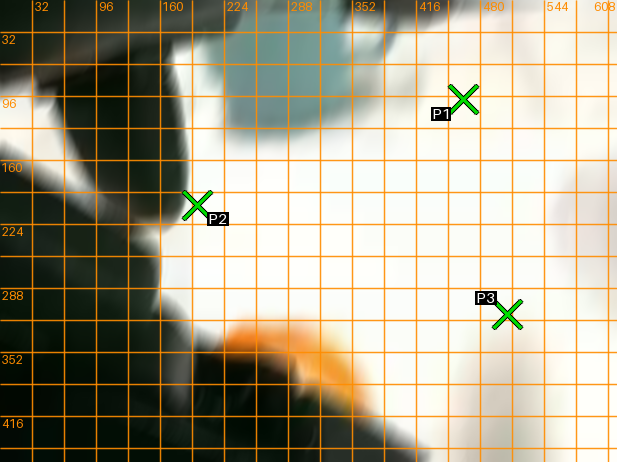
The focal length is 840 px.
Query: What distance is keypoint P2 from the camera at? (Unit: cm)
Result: 38.9
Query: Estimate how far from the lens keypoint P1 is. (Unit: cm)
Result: 44.0
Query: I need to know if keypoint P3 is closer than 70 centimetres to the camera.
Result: yes
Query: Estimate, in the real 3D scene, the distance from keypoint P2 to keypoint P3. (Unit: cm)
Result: 16.2
